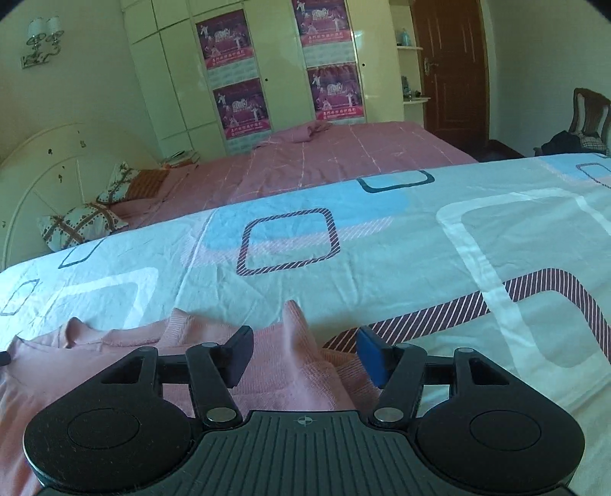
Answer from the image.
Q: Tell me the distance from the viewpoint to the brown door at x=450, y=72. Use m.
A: 2.056 m
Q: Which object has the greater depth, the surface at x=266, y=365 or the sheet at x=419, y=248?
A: the sheet at x=419, y=248
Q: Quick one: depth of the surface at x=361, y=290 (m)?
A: 0.227 m
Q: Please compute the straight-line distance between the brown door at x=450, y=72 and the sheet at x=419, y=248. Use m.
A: 2.917 m
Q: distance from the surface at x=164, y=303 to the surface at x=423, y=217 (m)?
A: 0.283 m
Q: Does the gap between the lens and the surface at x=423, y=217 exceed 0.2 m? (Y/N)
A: Y
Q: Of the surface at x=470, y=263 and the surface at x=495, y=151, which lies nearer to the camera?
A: the surface at x=470, y=263
